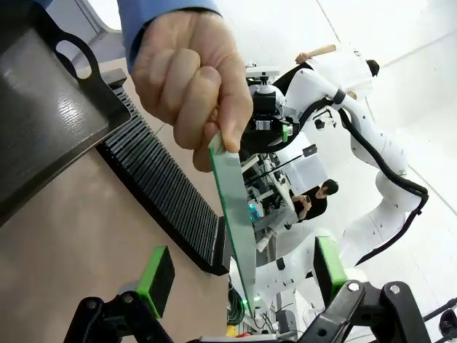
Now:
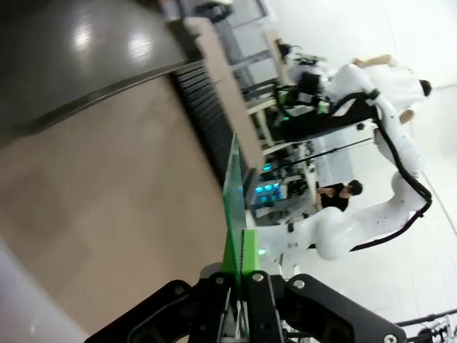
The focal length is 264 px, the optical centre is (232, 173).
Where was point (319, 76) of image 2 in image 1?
[273, 95]
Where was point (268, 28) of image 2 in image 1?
hidden
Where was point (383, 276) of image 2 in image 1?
[381, 263]
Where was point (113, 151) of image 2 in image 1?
[41, 274]
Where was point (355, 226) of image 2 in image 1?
[350, 244]
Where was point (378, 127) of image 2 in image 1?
[350, 133]
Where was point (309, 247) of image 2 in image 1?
[306, 277]
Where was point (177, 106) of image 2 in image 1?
[112, 178]
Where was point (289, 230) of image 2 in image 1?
[280, 267]
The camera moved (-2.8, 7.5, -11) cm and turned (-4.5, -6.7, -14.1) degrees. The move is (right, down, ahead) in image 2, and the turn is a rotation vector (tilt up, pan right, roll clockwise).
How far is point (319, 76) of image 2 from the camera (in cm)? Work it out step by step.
In image 1: (273, 95)
Lens distortion: too large to triangulate
Estimated depth ≈ 66.0 cm
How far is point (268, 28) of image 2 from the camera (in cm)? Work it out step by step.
In image 1: hidden, so can't triangulate
Estimated depth ≈ 305.8 cm
